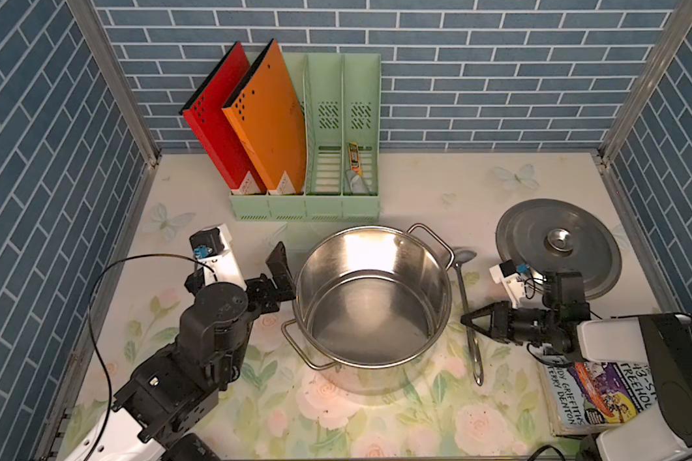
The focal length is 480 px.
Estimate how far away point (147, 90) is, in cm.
111.7
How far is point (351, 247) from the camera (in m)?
0.789
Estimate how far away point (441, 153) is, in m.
1.264
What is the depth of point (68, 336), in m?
0.915
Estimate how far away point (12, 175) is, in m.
0.774
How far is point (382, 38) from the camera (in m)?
1.021
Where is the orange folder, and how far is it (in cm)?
(266, 113), 90.9 cm
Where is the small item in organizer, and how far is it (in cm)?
(358, 182), 114.7 cm
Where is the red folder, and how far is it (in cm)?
(205, 109), 90.6 cm
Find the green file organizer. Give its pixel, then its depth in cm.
(342, 97), 112.5 cm
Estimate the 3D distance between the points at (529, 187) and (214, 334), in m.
0.888
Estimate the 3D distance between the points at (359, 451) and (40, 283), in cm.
62.1
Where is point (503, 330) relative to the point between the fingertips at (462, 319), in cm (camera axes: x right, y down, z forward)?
4.9, -0.7, -9.6
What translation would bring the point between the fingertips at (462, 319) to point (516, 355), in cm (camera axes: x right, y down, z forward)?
10.1, 6.6, -0.8
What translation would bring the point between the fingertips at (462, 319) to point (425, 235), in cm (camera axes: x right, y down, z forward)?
-7.5, -16.3, -4.6
